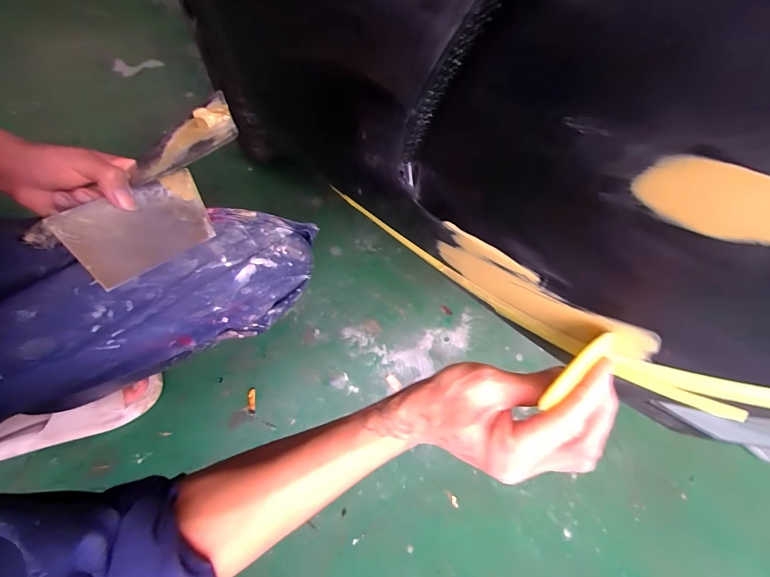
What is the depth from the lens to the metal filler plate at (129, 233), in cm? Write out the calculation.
Opposite edges: (66, 248), (200, 195)
True span across the line of sight ≈ 13.7 cm
Apparent span = √((200 - 66)² + (248 - 195)²) = 144 px
Focal length ≈ 350 px
Depth = focal length × true span / apparent span = 350 × 13.7 / 144 = 33.3 cm
